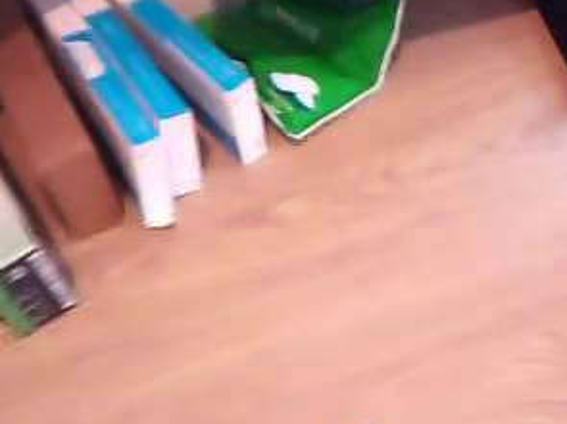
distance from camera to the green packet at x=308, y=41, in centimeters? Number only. 49.7
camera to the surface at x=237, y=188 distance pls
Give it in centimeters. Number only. 45.6
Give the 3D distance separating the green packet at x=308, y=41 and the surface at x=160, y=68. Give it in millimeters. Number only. 84
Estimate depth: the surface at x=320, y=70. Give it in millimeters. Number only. 484
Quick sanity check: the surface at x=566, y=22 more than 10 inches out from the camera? Yes
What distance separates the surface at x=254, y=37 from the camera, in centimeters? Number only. 50.5
